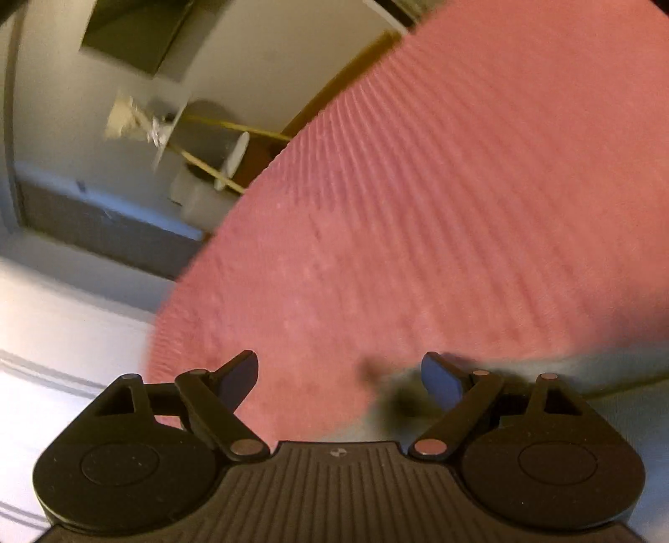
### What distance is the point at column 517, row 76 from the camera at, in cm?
Depth: 15.5 cm.

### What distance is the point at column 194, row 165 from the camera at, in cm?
Depth: 174.8 cm.

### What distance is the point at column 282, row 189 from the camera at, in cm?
Depth: 37.0 cm.

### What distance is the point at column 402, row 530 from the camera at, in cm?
Depth: 3.7 cm.

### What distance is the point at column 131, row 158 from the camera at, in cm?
Depth: 169.8 cm.

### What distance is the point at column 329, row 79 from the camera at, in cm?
Depth: 145.0 cm.

